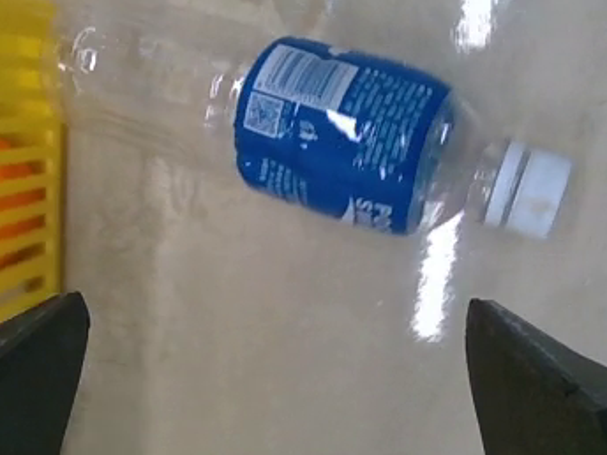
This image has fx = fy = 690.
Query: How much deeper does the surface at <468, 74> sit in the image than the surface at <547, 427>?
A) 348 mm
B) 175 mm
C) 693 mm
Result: B)
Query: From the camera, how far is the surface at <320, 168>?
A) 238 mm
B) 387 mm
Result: A)
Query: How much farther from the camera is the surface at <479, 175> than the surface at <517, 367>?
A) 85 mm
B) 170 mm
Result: B)
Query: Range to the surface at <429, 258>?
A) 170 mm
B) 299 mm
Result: B)
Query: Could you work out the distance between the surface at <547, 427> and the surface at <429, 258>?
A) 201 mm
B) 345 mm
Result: A)
